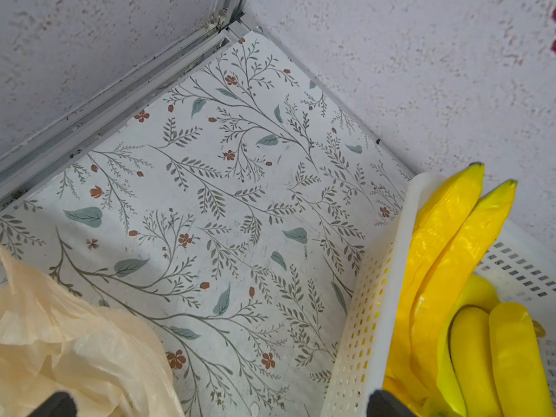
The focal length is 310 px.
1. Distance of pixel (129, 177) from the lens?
About 29.7 cm.
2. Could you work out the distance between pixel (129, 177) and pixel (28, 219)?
Around 9.5 cm, point to point.
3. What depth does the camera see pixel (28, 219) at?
Estimated at 24.2 cm.
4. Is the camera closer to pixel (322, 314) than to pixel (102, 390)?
no
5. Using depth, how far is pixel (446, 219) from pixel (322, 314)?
Estimated: 14.1 cm.
